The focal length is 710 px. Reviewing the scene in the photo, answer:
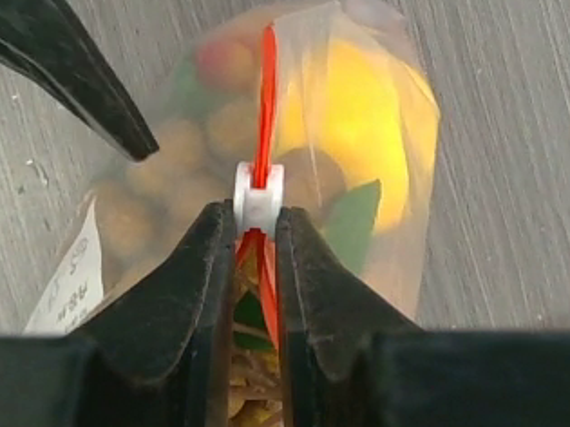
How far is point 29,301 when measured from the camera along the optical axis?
1.216ft

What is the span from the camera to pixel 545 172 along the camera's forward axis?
0.44 metres

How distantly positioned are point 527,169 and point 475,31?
0.09 m

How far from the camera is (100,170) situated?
37.3 centimetres

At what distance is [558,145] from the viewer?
44.3 centimetres

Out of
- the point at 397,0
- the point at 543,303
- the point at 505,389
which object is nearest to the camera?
the point at 505,389

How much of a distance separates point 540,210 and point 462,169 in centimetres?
5.9

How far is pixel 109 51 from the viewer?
14.57 inches

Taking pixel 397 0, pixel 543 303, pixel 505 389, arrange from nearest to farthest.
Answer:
1. pixel 505 389
2. pixel 397 0
3. pixel 543 303

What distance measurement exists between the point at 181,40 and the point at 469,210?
197 millimetres

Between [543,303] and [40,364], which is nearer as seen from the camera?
[40,364]

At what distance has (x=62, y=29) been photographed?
0.12m

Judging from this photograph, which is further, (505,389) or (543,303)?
(543,303)

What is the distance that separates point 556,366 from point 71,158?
1.179 feet

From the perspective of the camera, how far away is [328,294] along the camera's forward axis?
3.79 inches

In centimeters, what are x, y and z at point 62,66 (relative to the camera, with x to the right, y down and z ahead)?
(-3.9, -2.5, 12.0)

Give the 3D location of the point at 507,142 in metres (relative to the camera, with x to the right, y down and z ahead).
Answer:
(0.135, -0.044, 0.434)

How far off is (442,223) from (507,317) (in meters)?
0.07

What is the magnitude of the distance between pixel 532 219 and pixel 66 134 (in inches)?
11.03

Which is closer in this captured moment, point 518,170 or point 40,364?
point 40,364

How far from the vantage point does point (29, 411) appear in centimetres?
3.4

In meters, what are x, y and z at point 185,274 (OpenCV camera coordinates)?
(-0.014, 0.008, 0.103)

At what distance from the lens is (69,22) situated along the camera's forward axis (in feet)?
0.38
